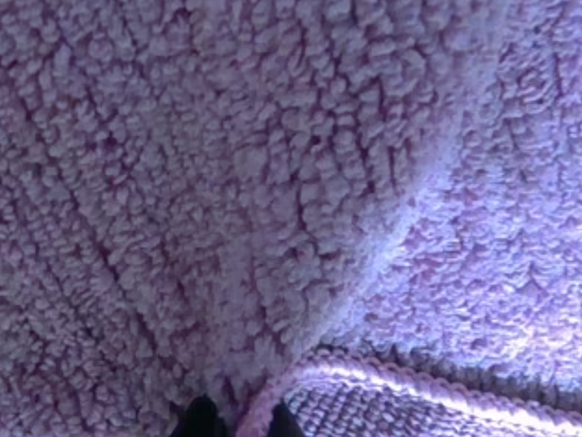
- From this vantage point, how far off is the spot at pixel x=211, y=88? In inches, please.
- 3 inches.
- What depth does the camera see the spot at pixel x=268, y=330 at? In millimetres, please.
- 84 millimetres.
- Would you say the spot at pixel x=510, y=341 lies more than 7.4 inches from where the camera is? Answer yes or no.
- No.
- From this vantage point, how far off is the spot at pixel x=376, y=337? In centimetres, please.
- 9 centimetres.
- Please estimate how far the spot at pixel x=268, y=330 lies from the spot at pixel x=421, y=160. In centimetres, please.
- 3 centimetres.
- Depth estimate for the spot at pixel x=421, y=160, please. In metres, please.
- 0.08 metres.
